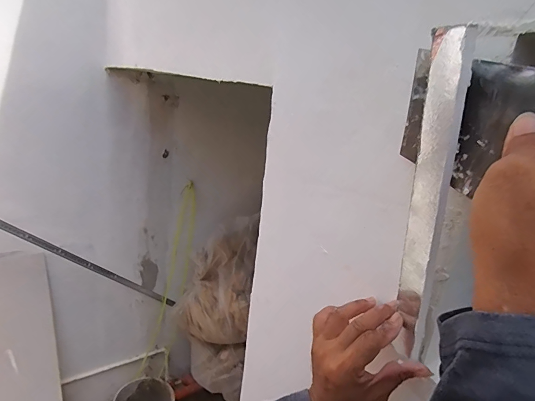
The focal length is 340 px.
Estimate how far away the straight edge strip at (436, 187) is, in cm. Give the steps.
Edges: (468, 25), (413, 357)
Actual size ≈ 30.7 cm
Apparent size = √((468 − 413)² + (357 − 25)²) = 337 px
Depth = focal length × actual size ÷ apparent size = 340 × 30.7 ÷ 337 = 31.0 cm
